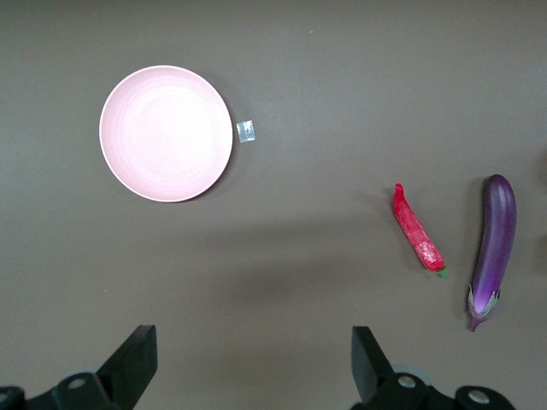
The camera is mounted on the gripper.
Operator: what depth is the pink plate @ (166, 132) at
Give it in centimeters.
Robot: 50.5
Operator: How far away from the viewer does the point at (241, 92) sit? Give it in centimeters.
Robot: 50.2
Operator: Depth reading at the point at (111, 336)? Give it in centimeters.
Robot: 55.7
